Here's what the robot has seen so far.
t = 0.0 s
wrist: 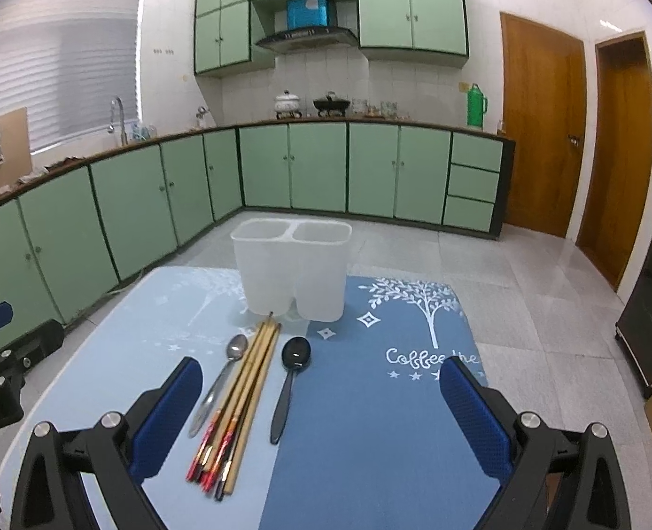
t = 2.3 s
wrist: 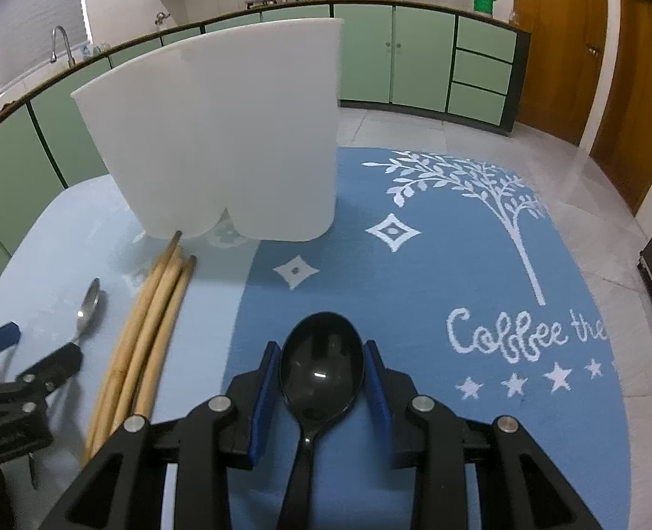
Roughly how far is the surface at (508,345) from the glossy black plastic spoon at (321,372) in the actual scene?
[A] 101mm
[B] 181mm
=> A
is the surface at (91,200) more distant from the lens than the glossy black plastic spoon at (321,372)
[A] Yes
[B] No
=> A
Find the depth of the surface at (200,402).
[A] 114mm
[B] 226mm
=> A
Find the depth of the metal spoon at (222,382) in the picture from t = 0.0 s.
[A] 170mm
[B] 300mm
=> B
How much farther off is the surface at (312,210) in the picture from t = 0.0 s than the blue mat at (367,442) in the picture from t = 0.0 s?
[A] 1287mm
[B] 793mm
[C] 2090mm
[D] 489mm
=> C
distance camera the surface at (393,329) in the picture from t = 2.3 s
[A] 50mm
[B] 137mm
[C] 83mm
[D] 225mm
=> B
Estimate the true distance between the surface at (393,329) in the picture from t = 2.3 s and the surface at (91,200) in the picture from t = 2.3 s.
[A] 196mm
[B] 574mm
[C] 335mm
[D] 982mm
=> C
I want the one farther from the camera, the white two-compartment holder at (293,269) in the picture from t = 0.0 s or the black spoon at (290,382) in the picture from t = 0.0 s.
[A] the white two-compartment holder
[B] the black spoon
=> A
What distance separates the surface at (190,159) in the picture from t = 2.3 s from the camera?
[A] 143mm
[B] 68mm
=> A
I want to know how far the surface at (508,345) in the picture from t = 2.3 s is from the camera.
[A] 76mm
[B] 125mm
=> B
